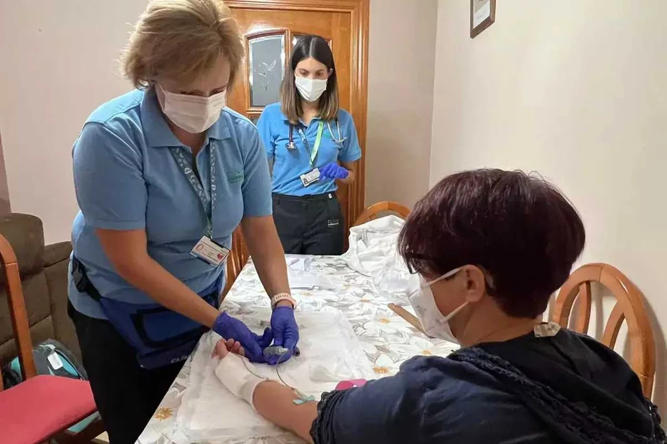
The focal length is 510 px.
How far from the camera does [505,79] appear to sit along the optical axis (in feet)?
5.98

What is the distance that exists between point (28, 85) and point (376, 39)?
1969mm

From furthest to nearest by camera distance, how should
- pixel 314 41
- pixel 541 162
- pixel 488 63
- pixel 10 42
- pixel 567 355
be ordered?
pixel 10 42 > pixel 314 41 > pixel 488 63 > pixel 541 162 > pixel 567 355

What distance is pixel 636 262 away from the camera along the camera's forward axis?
42.9 inches

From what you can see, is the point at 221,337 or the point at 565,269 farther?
the point at 221,337

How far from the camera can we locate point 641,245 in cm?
107

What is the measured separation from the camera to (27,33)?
282 centimetres

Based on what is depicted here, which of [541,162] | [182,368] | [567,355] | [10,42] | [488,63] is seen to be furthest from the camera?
[10,42]

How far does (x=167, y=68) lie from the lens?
1.02 m

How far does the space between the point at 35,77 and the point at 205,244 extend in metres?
2.36

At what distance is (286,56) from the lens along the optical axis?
295 cm

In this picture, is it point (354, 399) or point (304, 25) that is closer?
point (354, 399)

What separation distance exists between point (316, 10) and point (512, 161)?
5.46 ft

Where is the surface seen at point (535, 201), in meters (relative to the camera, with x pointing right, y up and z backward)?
(0.26, 0.03, -0.67)

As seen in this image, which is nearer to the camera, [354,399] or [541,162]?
[354,399]

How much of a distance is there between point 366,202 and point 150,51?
2209mm

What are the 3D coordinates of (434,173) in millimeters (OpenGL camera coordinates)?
(580, 278, -2951)

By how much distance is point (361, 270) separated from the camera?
1854 millimetres

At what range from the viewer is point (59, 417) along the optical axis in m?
1.49

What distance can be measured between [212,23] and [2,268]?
4.03ft

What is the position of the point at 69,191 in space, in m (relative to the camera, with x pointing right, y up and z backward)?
(-1.54, 0.18, -3.00)

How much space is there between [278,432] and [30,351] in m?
1.24

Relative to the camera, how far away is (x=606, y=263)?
1.19 metres
